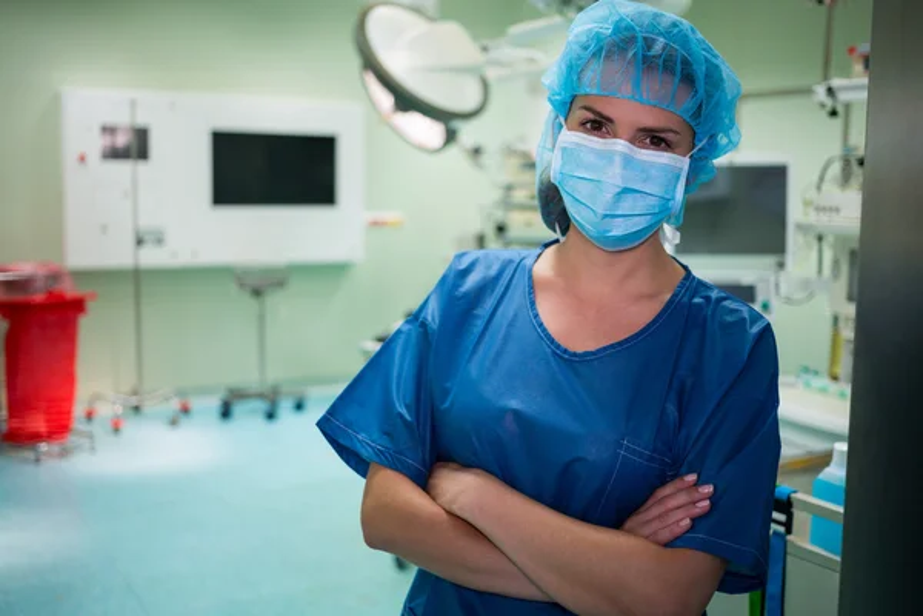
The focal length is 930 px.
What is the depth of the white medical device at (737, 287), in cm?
337.5
